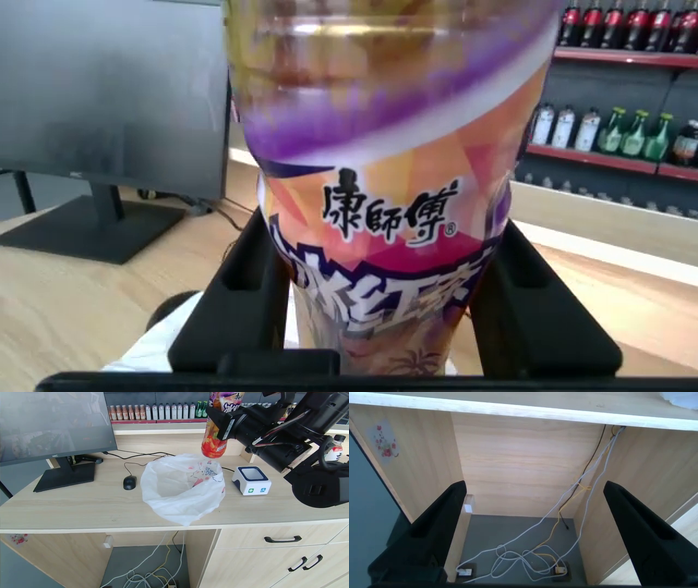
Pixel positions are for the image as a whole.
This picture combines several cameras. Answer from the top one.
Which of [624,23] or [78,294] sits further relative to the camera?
[624,23]

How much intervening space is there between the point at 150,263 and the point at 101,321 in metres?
0.124

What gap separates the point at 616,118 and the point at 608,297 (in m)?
1.508

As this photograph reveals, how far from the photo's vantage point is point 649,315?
1.505ft

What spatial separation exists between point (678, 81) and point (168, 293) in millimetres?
2042

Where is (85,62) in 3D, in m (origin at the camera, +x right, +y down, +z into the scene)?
(-0.406, -0.206, 0.548)

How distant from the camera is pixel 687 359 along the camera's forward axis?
0.452m

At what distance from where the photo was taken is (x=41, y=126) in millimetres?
586

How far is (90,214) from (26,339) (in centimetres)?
30.0

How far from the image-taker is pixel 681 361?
0.451 metres

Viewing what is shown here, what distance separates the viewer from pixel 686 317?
17.37 inches

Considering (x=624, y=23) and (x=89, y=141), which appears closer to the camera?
(x=89, y=141)

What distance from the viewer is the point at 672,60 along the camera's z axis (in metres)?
1.341

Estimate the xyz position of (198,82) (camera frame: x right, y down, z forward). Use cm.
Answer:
(-21.8, -16.5, 51.9)

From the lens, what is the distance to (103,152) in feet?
1.870

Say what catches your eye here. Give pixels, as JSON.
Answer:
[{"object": "bottle", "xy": [380, 218]}]

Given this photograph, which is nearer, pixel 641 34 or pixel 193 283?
pixel 193 283

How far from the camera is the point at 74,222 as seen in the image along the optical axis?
63.9 cm
